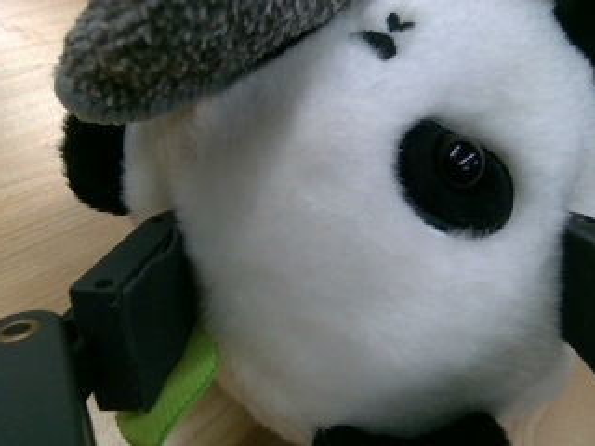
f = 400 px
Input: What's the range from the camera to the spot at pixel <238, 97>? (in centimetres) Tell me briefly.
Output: Close to 8.3 cm.
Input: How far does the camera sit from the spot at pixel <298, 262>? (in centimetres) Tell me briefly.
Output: 7.4 cm, roughly.
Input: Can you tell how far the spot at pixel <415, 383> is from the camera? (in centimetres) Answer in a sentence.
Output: The depth is 7.3 cm.
